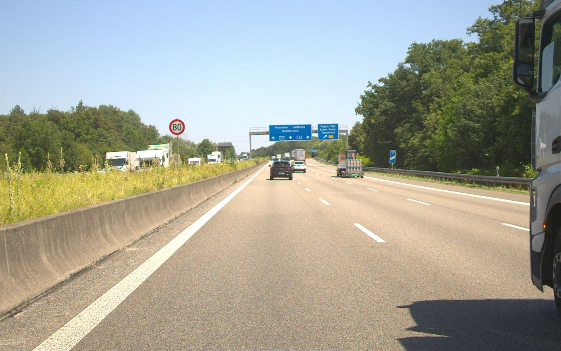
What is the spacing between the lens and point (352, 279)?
44.9 feet

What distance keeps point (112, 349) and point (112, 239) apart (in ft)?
27.2

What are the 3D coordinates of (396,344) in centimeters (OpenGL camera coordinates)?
(102, -149, -871)

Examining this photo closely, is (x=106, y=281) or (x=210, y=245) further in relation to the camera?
(x=210, y=245)

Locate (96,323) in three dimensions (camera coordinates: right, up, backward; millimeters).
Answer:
(-1767, -1468, -9738)

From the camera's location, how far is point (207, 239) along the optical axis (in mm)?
21086

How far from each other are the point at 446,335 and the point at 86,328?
132 inches

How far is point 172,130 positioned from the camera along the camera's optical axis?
45.9 m

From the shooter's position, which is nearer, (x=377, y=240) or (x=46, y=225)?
(x=46, y=225)

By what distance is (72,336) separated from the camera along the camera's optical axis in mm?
8971

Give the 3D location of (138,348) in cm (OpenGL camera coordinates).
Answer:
(-119, -149, -850)

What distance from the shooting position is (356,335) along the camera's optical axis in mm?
9187

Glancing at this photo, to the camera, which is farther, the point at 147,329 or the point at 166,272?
the point at 166,272

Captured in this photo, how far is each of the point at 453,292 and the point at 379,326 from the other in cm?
289

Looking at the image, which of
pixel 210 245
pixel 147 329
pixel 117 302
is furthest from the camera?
pixel 210 245

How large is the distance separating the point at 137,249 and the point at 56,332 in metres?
8.95

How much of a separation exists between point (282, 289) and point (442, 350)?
14.4 ft

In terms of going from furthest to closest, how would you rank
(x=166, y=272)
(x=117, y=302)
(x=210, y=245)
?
(x=210, y=245) > (x=166, y=272) > (x=117, y=302)

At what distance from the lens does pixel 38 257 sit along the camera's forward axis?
38.0ft

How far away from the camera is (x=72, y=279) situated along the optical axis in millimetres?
12611

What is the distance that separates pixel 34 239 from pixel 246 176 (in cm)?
6226

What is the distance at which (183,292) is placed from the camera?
12.3 metres

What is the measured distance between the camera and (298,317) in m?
10.2
